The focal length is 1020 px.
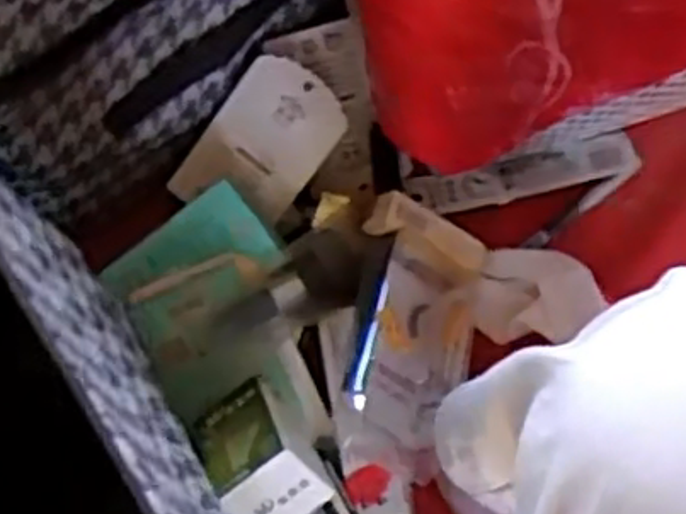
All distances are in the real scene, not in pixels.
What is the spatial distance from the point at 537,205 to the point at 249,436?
0.884 feet

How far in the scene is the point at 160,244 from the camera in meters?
0.701

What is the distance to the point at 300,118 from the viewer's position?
0.715 metres

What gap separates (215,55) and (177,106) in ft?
0.138

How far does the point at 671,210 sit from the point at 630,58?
0.596 feet

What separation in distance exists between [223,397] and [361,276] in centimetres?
12.1

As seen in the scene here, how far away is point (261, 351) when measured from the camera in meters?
0.677

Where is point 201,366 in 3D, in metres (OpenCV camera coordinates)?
(-0.087, 0.071, 0.663)

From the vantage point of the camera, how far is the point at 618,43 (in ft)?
1.866

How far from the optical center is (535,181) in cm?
73.7

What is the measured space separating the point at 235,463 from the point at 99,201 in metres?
0.231

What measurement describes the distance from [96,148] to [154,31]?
83 mm

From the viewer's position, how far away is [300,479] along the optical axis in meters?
0.592

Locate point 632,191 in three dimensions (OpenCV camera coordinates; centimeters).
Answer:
(21.1, -4.8, 73.0)

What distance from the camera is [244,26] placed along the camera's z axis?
71.0cm

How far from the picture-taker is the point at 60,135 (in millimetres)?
670

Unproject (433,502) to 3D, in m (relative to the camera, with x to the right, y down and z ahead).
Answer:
(0.059, 0.160, 0.653)

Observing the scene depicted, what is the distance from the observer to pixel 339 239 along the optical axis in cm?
69.5
